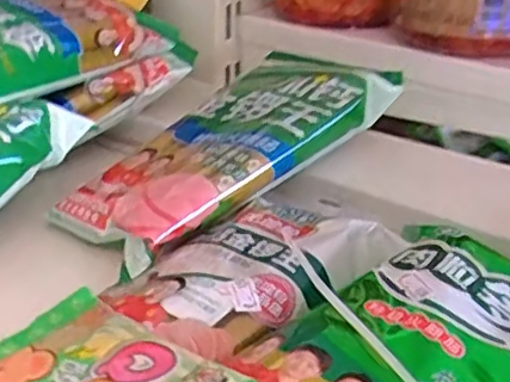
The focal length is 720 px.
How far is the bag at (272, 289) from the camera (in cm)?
36.4
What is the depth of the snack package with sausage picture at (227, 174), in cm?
43.5
